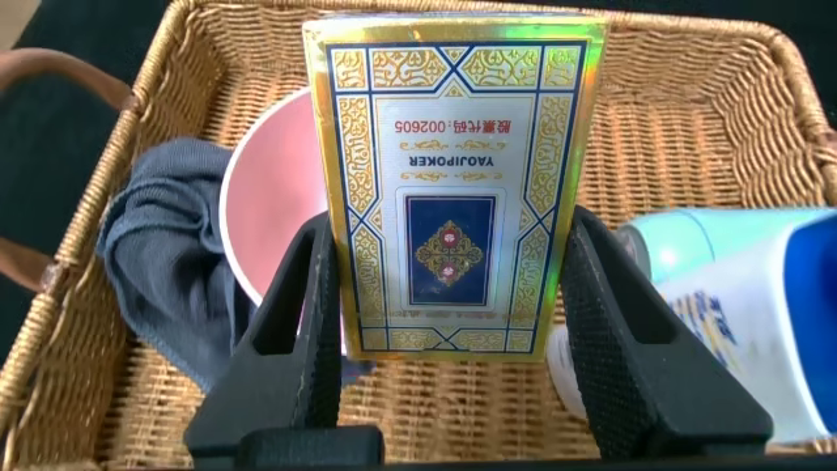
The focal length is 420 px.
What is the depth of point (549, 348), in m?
0.24
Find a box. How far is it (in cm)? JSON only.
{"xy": [450, 196], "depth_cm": 9.3}
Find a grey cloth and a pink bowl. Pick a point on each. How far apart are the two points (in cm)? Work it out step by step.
Grey cloth: pixel (156, 262), depth ≈ 20.5 cm
Pink bowl: pixel (268, 196), depth ≈ 22.2 cm
Gap in the image plane ≈ 5.9 cm
Depth gap = 22.2 - 20.5 = 1.7 cm
Straight-line distance = sqrt(gap in the image plane^2 + depth gap^2) = sqrt(5.9^2 + 1.7^2) = 6.1 cm
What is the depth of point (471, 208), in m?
0.09
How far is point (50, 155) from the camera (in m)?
0.31
